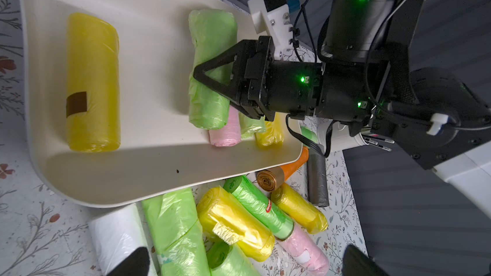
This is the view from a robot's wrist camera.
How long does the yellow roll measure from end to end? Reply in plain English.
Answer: My estimate is 133 mm.
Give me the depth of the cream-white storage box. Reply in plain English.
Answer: About 278 mm from the camera.
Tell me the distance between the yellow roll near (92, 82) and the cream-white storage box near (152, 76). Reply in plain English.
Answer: I get 96 mm.
